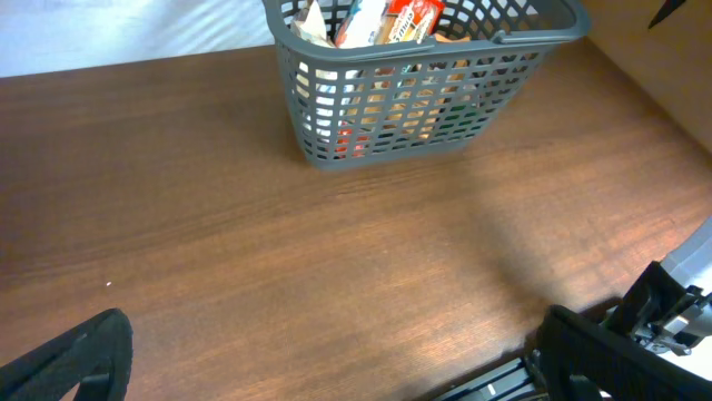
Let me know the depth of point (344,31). 56.9 cm
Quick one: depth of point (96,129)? 61.9 cm
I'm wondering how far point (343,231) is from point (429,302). 17.3 cm
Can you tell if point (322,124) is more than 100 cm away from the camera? no
